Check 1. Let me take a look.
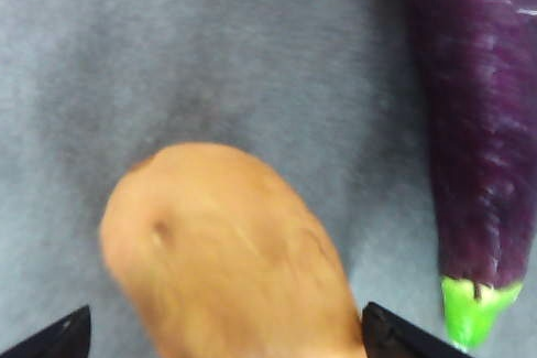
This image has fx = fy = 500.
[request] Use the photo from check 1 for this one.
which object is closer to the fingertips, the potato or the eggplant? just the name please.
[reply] potato
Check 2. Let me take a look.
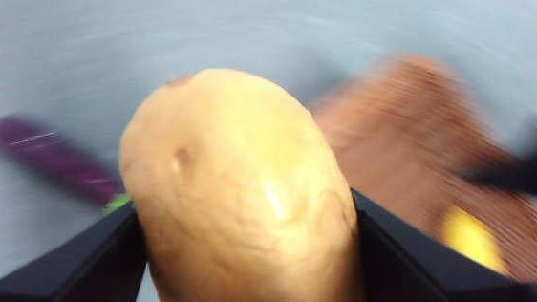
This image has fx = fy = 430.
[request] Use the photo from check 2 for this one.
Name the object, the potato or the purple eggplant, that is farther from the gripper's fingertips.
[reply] purple eggplant
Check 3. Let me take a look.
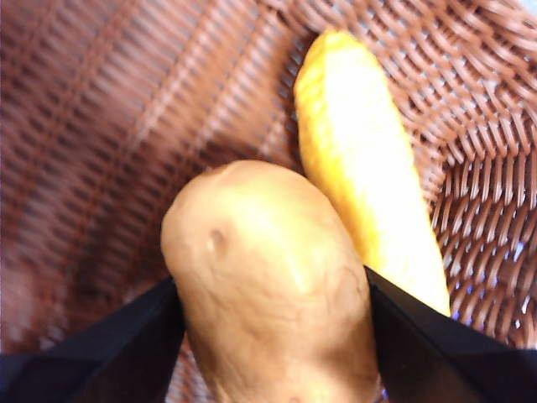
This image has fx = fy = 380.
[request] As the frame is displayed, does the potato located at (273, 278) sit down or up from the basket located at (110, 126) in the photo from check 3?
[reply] down
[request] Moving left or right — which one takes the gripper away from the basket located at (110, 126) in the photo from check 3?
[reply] right
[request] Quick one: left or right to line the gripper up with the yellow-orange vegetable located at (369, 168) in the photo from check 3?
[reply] right
